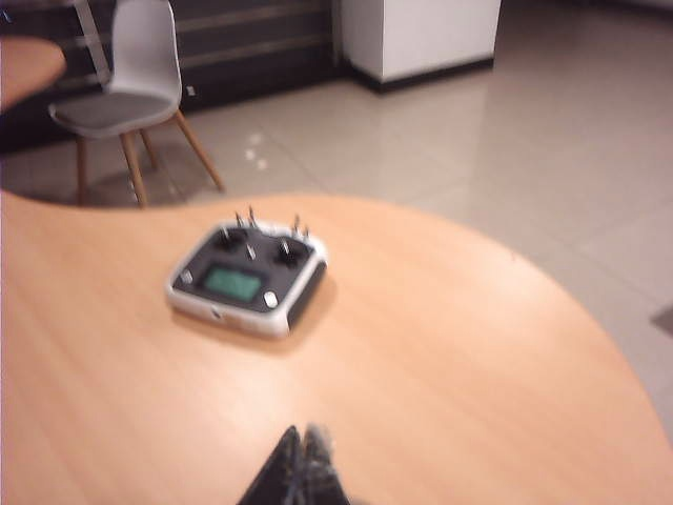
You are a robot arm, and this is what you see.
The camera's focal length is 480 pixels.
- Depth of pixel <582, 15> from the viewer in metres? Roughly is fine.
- The camera is separated from pixel <582, 15> by 4.7 meters.
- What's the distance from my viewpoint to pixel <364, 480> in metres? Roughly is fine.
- Looking through the camera, pixel <364, 480> is about 0.4 meters away.
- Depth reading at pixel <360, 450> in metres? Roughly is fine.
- The depth of pixel <360, 450> is 0.4 meters.
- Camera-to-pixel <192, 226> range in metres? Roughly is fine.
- The z-distance from the camera to pixel <192, 226> is 0.7 meters.
